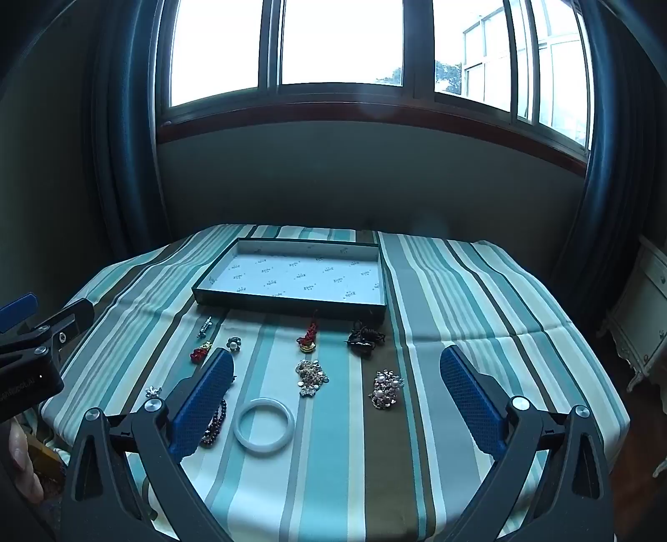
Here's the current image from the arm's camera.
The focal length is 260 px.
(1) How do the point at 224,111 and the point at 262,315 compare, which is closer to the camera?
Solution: point at 262,315
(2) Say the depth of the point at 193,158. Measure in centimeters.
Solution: 83.6
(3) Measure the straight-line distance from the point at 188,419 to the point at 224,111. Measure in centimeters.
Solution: 102.7
